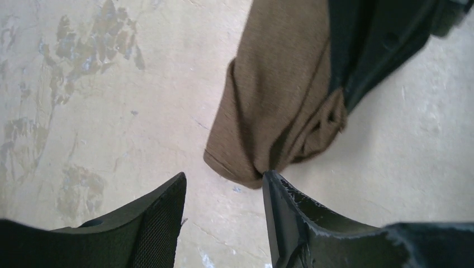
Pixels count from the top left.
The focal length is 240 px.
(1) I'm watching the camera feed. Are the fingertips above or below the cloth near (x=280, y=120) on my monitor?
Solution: below
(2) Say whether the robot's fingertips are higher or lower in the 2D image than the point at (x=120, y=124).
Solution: lower
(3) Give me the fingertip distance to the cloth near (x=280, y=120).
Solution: roughly 9.3 centimeters
